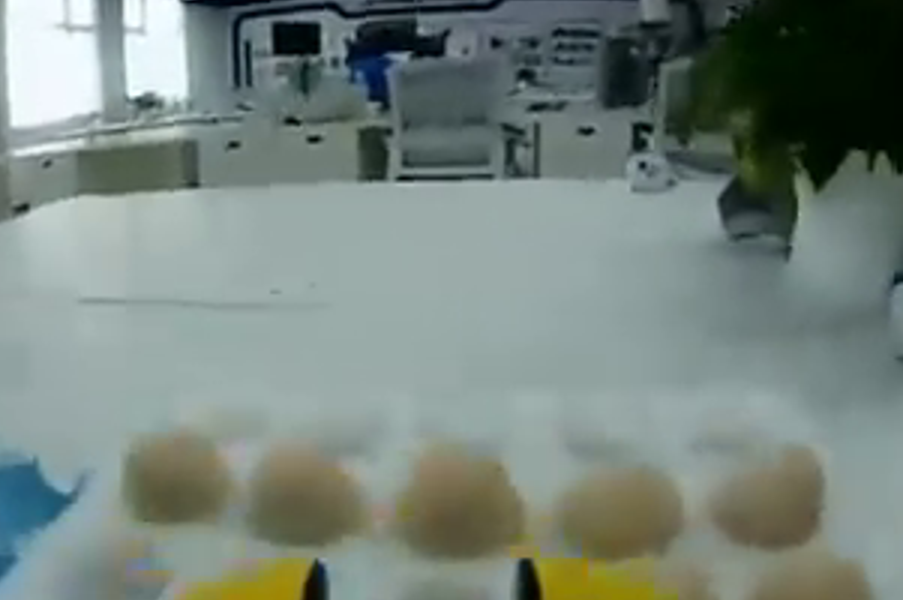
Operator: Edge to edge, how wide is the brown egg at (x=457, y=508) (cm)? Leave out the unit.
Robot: 4.1
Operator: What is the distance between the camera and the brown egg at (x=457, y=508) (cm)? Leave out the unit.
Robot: 18.9
